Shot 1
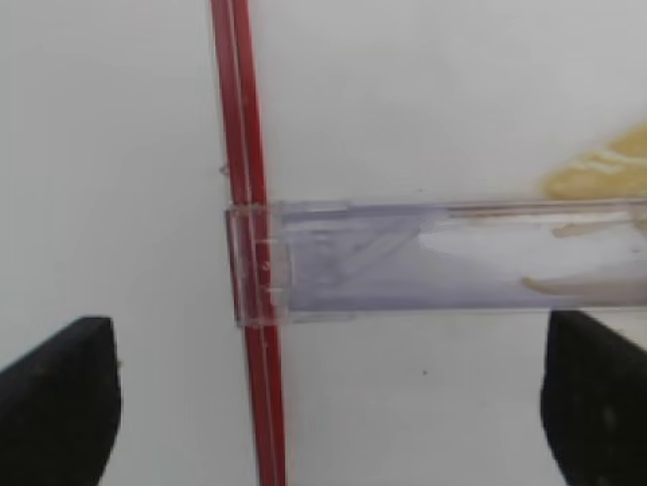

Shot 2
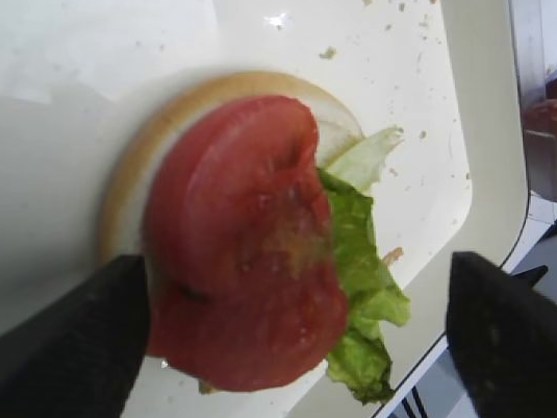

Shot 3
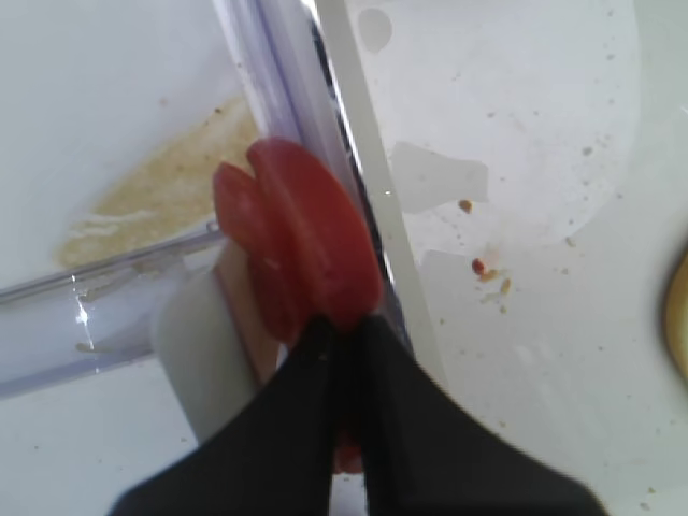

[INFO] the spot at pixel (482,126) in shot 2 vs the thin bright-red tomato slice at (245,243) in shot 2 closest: the thin bright-red tomato slice at (245,243) in shot 2
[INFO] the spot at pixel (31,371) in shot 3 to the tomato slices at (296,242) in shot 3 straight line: 4.5 inches
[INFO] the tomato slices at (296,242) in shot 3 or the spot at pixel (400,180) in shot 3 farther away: the spot at pixel (400,180) in shot 3
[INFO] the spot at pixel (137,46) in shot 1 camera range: 7.4 inches
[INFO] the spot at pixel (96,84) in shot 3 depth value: 5.7 inches
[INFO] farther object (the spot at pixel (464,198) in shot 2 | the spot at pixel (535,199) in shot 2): the spot at pixel (535,199) in shot 2
